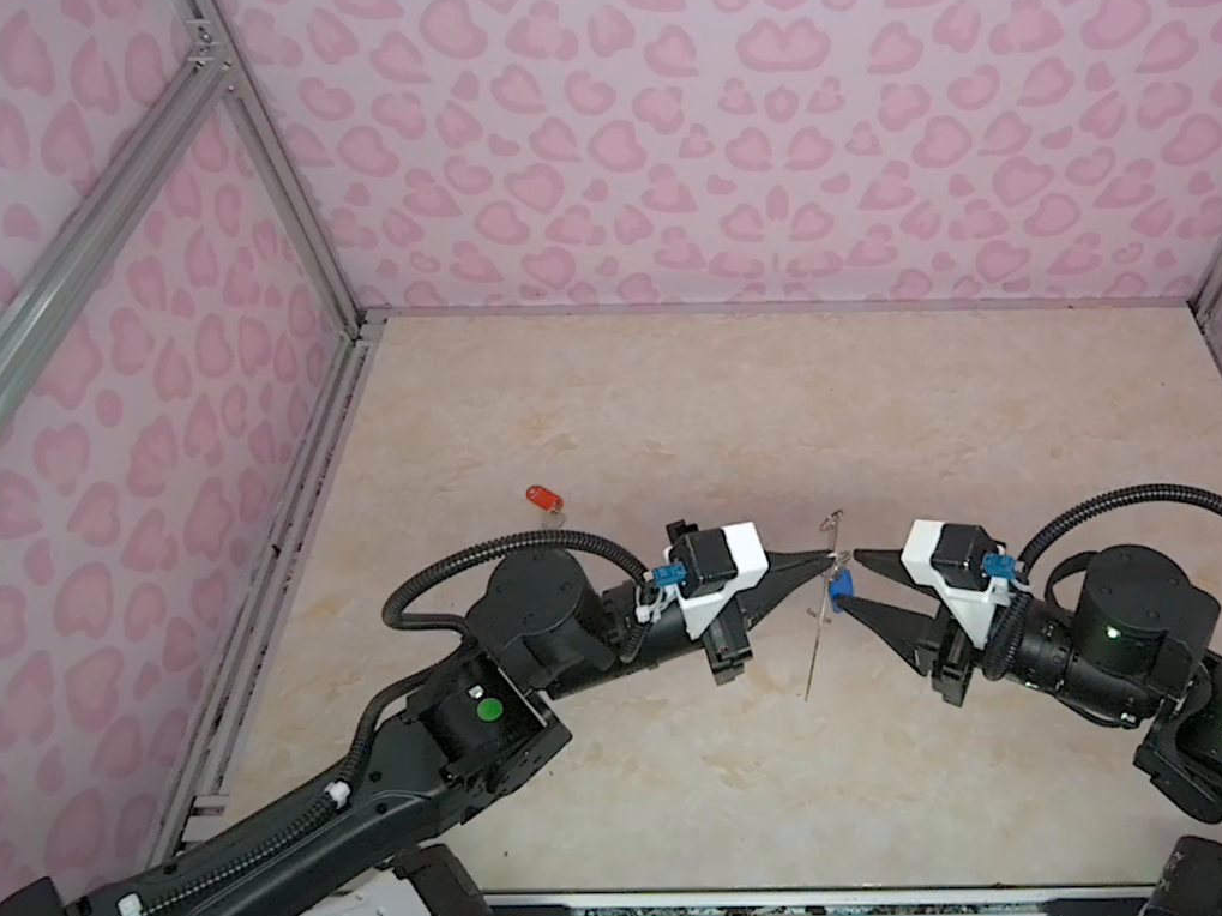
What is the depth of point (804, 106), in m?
1.04
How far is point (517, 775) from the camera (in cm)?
54.7
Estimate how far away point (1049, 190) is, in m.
1.12
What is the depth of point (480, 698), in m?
0.56
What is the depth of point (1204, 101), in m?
1.03
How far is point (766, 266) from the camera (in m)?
1.21
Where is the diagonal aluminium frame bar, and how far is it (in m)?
(200, 77), 0.900 m
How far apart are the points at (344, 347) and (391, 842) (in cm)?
88.2
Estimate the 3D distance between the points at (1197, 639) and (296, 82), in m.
1.01
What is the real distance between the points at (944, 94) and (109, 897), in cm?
98.9
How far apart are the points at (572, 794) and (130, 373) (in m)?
0.58
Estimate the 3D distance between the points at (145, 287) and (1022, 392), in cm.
98.0
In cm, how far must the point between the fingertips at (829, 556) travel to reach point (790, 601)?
4.3
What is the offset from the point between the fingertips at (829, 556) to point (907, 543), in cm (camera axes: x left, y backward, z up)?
-4.1, 6.2, 2.0
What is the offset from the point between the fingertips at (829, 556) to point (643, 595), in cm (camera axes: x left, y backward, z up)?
11.7, 10.3, -0.2
